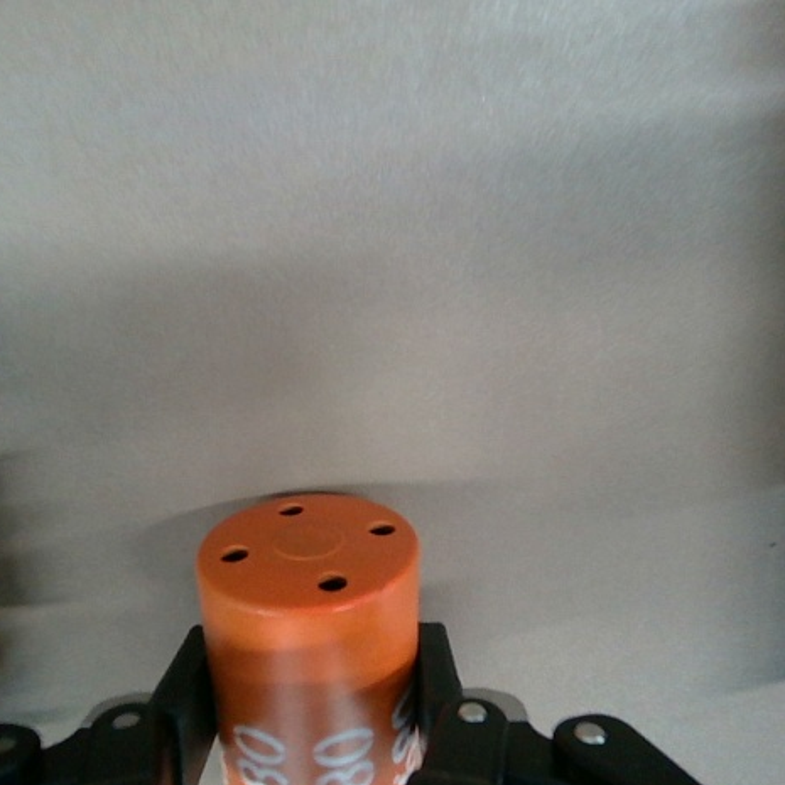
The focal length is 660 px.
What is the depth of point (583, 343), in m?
0.154
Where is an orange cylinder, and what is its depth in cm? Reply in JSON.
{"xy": [308, 578], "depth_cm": 12.3}
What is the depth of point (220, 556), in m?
0.131
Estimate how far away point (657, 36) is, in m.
0.133
